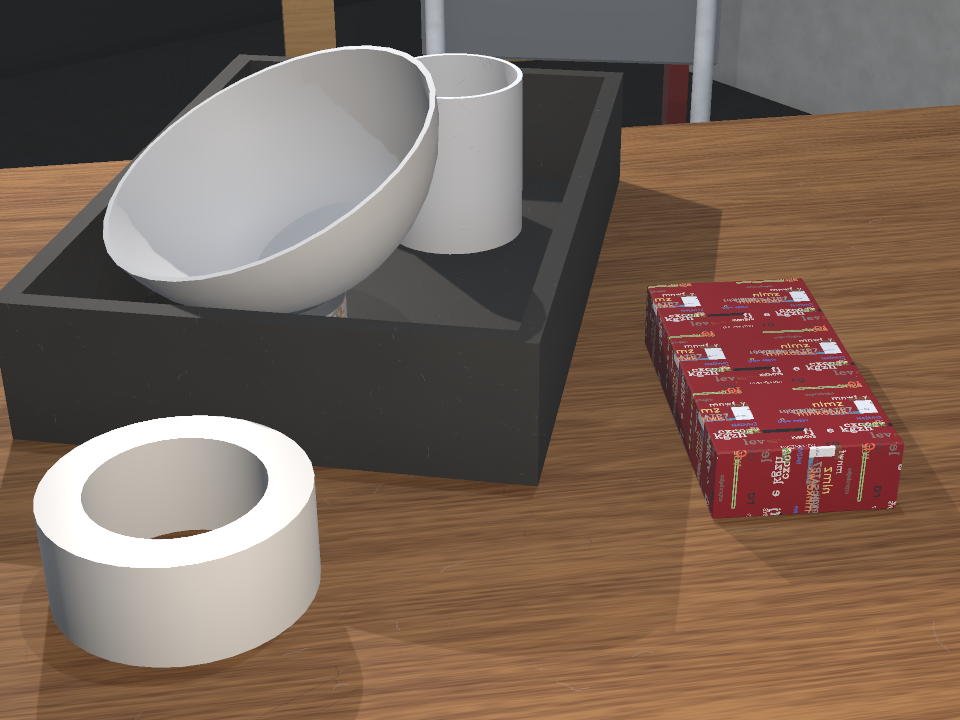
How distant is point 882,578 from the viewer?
0.667 meters

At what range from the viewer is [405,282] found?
0.917 meters

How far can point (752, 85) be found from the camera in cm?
382.9

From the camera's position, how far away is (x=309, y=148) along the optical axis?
866 millimetres

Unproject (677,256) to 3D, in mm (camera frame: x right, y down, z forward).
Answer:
(119, -63, 952)

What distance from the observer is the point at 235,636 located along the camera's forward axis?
62.2 centimetres

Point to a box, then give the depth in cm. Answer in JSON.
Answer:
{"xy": [769, 400], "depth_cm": 72.9}

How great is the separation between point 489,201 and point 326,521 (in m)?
0.297

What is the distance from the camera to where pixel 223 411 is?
0.743 meters

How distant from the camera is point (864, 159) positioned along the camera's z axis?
1.089 metres

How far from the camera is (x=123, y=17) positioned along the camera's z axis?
412.7cm

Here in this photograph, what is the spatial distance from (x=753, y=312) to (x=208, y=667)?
0.343 meters

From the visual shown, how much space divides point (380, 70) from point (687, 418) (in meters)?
0.250

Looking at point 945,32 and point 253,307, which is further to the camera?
point 945,32

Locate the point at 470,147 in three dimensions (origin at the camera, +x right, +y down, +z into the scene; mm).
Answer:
(-6, -124, 920)

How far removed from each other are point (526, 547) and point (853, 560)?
141mm

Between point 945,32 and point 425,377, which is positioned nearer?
point 425,377
